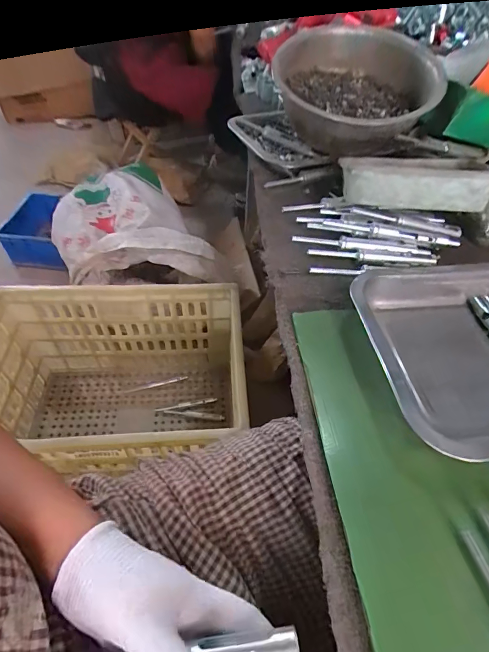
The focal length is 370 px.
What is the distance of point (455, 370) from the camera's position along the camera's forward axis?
13.12 inches

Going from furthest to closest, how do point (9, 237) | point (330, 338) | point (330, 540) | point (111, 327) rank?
point (9, 237), point (111, 327), point (330, 338), point (330, 540)

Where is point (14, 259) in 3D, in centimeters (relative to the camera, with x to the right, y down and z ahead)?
(-77.3, -22.4, 124.9)

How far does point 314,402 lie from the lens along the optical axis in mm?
309

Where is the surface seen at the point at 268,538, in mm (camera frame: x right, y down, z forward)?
(23, 208, 366)

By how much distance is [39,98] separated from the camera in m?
1.74

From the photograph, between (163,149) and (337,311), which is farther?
(163,149)

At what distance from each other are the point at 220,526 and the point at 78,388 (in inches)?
28.10

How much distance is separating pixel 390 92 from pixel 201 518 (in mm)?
583

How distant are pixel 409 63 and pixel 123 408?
86.8 centimetres

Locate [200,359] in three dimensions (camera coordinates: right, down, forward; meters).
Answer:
(-0.114, 0.088, 0.969)

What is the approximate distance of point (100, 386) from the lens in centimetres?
94.5

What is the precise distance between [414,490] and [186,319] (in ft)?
2.15

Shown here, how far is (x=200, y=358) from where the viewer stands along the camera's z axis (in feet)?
3.16

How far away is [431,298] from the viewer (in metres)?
0.37

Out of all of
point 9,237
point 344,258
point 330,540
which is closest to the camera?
point 330,540

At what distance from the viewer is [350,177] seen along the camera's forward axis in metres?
0.43

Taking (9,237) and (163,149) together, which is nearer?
(9,237)

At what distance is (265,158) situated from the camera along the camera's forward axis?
52.1 centimetres

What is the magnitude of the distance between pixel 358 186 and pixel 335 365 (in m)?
0.23

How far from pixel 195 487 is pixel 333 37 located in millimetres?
676

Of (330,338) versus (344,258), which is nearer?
(330,338)

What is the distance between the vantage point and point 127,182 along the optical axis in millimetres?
1209
